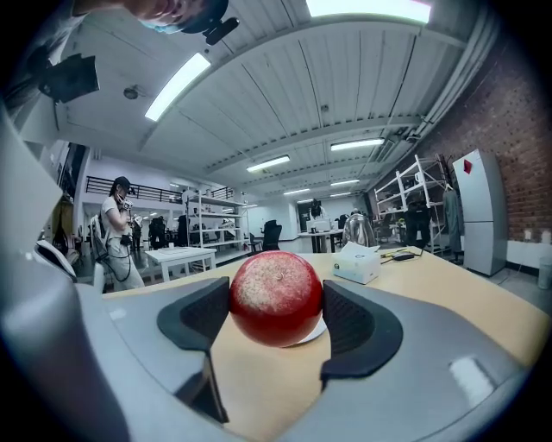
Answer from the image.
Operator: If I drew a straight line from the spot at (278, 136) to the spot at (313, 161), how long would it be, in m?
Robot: 1.675 m.
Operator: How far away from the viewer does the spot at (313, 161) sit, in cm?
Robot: 379.7 cm.
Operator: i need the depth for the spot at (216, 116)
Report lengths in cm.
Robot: 176.7 cm.
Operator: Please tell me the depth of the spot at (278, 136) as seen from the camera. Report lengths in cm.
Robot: 255.1 cm.
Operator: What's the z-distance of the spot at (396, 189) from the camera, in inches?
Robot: 124.0 in.
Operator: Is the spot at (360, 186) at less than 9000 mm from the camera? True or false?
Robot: True.
